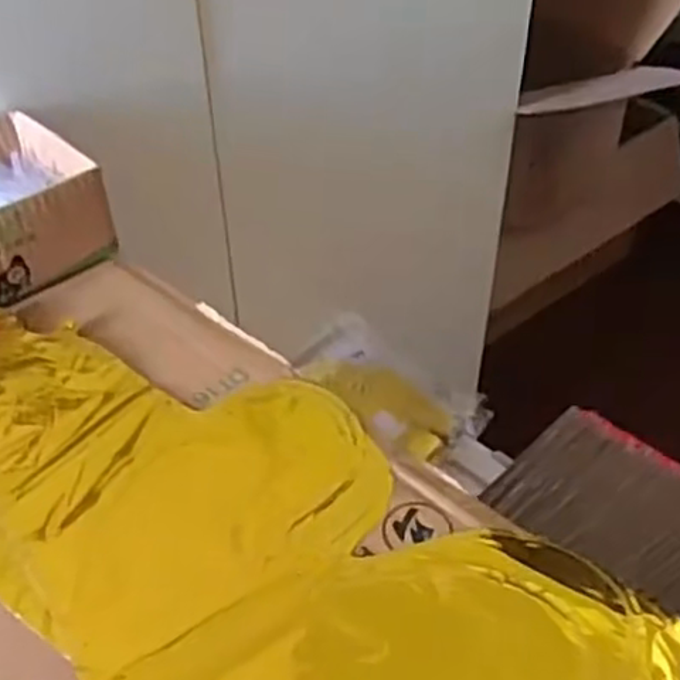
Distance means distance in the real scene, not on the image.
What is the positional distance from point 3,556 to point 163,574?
9.0 centimetres

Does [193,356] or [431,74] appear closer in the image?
[193,356]

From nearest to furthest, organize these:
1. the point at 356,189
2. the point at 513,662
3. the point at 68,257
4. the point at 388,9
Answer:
the point at 513,662 → the point at 68,257 → the point at 388,9 → the point at 356,189

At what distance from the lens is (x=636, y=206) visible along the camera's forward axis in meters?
1.668

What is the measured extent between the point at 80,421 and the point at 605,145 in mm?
1178

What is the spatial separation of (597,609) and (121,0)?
57.4 cm

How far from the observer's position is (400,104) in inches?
46.28

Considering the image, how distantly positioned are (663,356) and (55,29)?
159.5 centimetres

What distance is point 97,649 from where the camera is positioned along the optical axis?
406mm

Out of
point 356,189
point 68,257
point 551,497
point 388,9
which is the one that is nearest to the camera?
point 68,257

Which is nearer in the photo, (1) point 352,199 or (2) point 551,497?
(2) point 551,497

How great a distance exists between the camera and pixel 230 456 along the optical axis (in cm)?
49.8

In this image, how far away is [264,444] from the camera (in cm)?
50.6

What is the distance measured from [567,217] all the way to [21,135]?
1048 millimetres

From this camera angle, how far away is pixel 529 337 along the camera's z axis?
2087mm

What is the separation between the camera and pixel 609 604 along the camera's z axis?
16.88 inches

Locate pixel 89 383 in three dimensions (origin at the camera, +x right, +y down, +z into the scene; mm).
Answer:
(-156, 27, 547)

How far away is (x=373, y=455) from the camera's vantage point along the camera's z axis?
1.656 feet

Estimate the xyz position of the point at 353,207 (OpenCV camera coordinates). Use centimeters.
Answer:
(1.8, -18.1, 124.7)

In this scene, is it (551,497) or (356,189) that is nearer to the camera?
(551,497)

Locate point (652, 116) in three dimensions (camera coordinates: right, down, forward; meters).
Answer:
(0.509, -0.361, 1.507)

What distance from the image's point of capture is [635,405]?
6.641 ft

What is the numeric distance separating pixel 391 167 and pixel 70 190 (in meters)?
0.665
